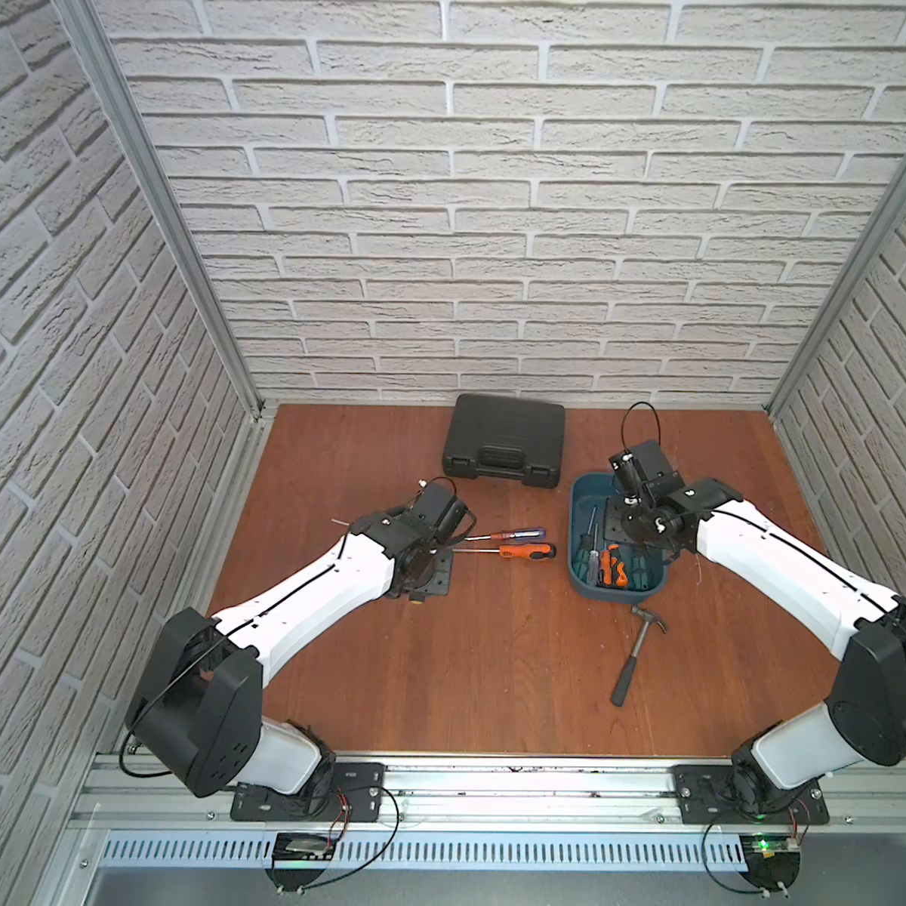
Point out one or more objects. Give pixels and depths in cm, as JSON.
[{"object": "black plastic tool case", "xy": [476, 422], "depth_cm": 116.4}, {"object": "claw hammer black handle", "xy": [620, 691], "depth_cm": 84.4}]
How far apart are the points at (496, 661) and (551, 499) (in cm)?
33.6
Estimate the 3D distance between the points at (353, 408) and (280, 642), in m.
0.826
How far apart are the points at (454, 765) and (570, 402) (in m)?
0.779
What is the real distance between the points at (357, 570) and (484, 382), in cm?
74.3
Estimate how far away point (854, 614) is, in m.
0.462
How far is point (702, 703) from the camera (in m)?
0.837
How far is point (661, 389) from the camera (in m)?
1.241
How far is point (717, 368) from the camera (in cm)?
119.5
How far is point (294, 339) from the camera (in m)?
1.135
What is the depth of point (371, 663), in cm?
87.2
